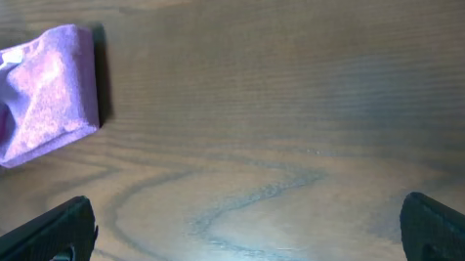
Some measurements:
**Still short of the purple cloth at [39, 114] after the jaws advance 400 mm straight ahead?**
no

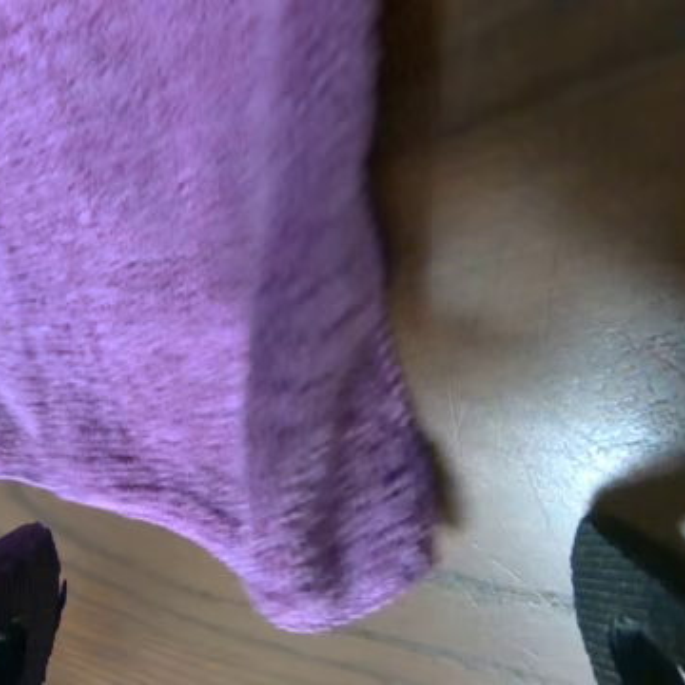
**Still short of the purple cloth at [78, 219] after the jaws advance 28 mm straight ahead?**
yes

